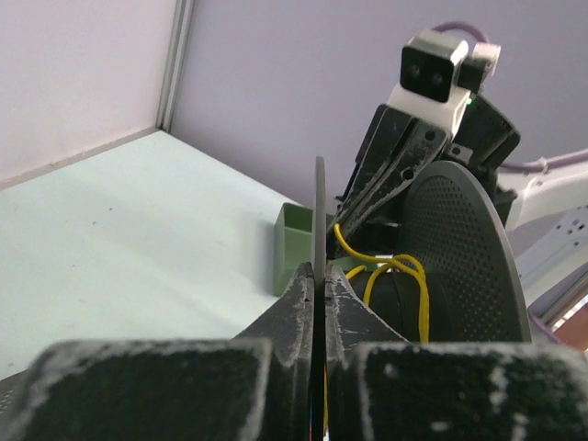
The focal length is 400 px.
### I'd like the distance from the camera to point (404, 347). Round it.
3 cm

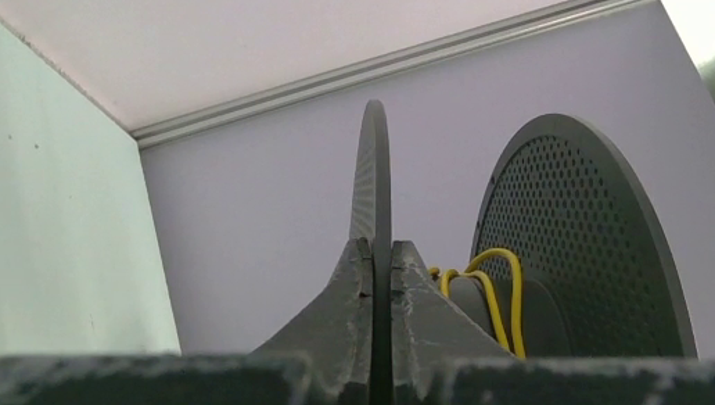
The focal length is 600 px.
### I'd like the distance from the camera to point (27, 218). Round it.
57 cm

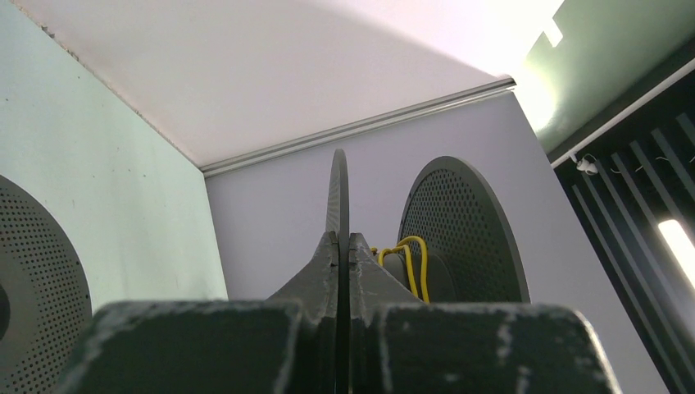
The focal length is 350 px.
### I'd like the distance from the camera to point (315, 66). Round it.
74 cm

